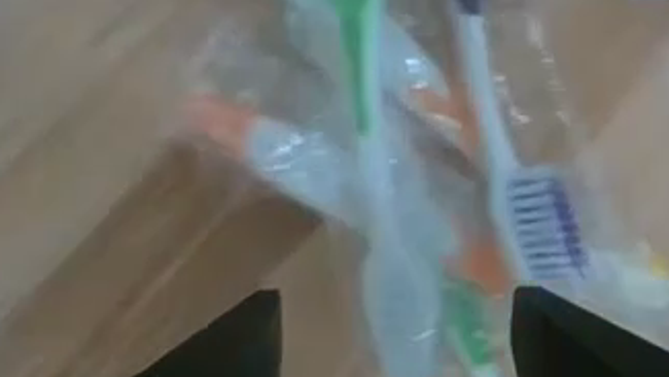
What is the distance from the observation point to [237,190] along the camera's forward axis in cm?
14.3

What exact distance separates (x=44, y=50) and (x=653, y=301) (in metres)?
0.182

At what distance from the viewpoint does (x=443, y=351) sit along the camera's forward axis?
0.174 m

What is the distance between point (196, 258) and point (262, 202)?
1.8 cm

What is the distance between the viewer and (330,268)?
0.157 metres

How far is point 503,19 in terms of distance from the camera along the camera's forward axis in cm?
16.9

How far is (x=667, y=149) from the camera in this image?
0.210 metres

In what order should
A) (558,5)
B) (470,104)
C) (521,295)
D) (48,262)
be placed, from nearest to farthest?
(521,295) → (48,262) → (470,104) → (558,5)

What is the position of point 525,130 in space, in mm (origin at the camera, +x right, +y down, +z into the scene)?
(52, -16, 179)

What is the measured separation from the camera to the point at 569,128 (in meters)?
0.187

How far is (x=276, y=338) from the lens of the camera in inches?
3.73

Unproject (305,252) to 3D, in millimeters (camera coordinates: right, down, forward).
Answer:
(-7, 15, 153)

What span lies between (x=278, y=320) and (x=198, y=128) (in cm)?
5.4

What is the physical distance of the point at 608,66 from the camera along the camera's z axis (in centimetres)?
19.0

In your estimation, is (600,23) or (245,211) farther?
(600,23)

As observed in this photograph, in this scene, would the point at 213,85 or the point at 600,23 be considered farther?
the point at 600,23

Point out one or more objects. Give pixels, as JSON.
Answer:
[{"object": "toothbrushes", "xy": [361, 149]}]

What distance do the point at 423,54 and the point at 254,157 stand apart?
1.71 inches
